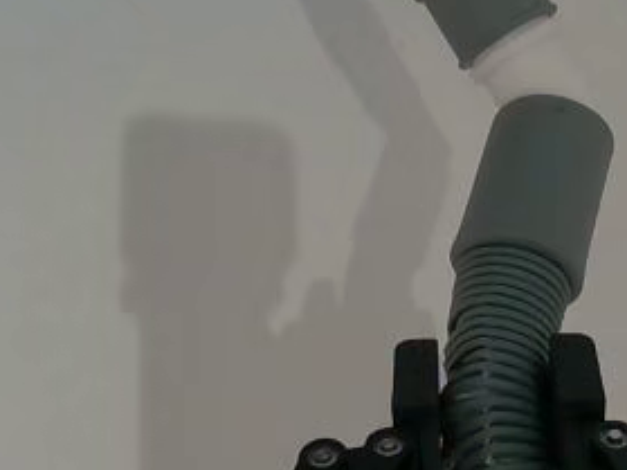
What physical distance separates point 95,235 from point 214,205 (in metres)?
0.033

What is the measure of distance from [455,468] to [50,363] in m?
0.117

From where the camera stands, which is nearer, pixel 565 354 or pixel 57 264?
pixel 565 354

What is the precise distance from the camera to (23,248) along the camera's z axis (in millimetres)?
235

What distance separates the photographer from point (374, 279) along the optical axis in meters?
0.266

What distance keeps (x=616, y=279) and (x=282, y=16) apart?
0.144 metres

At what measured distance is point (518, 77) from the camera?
0.180 meters

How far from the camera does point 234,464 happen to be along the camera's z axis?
23.4 cm

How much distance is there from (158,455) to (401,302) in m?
0.083

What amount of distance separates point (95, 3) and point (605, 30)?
191 millimetres

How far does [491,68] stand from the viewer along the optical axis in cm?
18.2

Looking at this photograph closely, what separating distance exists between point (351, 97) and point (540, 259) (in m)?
0.137

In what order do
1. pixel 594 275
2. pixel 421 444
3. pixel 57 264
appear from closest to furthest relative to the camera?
pixel 421 444
pixel 57 264
pixel 594 275

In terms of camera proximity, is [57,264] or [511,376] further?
[57,264]

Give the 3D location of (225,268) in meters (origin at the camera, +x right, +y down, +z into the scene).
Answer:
(-0.023, 0.010, 0.251)

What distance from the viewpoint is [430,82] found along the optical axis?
300 millimetres

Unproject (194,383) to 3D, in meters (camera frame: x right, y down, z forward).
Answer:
(-0.030, 0.039, 0.238)

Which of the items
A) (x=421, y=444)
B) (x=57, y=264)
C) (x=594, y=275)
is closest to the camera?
(x=421, y=444)

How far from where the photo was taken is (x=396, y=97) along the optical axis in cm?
29.2

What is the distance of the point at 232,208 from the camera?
259mm

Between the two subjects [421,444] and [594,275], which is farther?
[594,275]

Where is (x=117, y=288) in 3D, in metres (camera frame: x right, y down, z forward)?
(-0.050, 0.014, 0.240)

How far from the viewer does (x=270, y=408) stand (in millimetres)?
242
